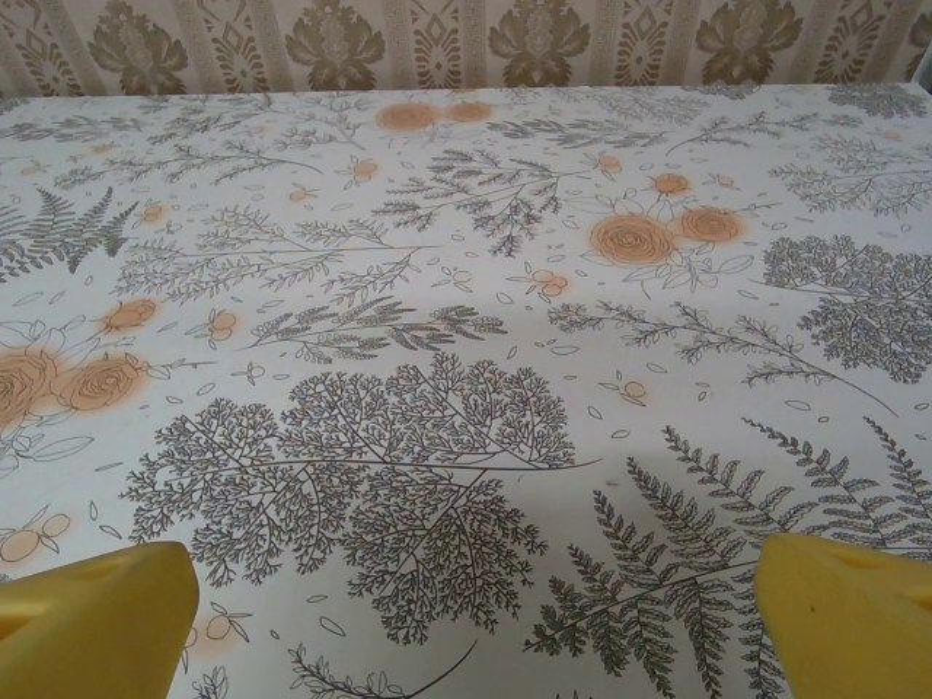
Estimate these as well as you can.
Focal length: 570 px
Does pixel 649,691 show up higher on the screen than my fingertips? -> no
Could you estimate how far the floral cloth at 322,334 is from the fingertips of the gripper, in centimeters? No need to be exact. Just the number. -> 17
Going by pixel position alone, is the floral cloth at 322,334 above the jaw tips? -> yes
